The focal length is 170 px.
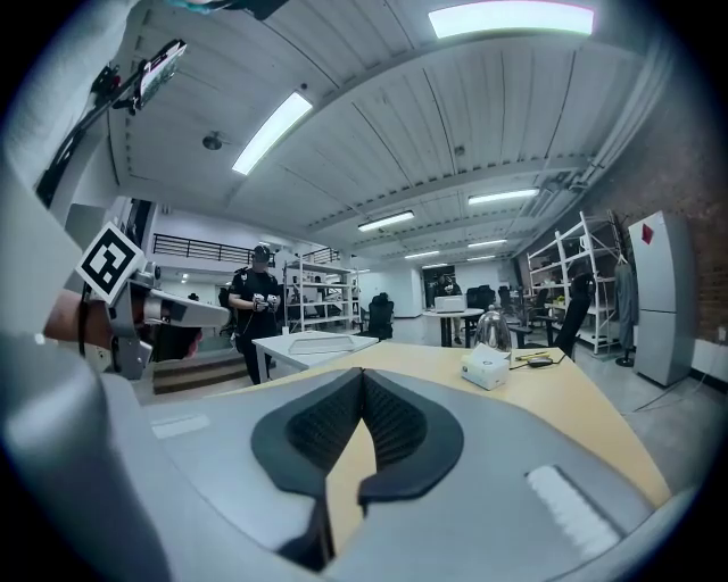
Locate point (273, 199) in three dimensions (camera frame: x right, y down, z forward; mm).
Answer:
(-1611, -1525, 2682)

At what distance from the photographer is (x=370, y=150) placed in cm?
184.6

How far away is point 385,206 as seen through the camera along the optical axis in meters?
2.91

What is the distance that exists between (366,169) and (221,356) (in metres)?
3.64

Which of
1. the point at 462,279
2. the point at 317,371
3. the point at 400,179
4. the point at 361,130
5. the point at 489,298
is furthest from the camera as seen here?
the point at 462,279

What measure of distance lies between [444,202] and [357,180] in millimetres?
1881

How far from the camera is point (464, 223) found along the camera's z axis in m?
3.82

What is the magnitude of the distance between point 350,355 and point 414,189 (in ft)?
9.19

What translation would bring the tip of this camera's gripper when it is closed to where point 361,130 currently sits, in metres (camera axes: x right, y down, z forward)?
(-0.020, -1.774, 1.419)

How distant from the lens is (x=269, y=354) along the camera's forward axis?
39.43 inches

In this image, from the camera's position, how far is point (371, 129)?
4.973 feet

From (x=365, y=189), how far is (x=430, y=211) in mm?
1686

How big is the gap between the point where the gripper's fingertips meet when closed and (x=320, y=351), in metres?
0.88

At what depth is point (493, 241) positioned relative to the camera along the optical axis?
4.39 m

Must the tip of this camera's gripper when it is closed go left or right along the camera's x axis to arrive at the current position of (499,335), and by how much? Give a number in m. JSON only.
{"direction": "right", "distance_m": 0.501}

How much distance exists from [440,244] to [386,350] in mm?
5164

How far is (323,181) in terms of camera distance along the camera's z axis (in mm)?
2400

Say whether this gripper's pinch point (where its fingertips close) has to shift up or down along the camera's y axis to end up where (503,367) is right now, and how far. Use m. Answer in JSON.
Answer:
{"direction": "down", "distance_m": 0.193}

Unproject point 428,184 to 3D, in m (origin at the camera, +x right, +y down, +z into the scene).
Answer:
(1.062, -1.642, 2.486)

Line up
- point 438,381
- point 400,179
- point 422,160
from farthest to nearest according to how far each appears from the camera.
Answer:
point 400,179 > point 422,160 > point 438,381

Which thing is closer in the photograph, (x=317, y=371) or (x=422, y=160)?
(x=317, y=371)

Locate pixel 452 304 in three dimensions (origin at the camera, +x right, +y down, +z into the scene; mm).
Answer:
(1361, 302, 2453)

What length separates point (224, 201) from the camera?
7.808 ft

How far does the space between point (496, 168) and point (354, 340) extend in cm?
304.9

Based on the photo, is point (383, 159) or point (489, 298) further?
point (489, 298)

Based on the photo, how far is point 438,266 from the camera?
5506mm
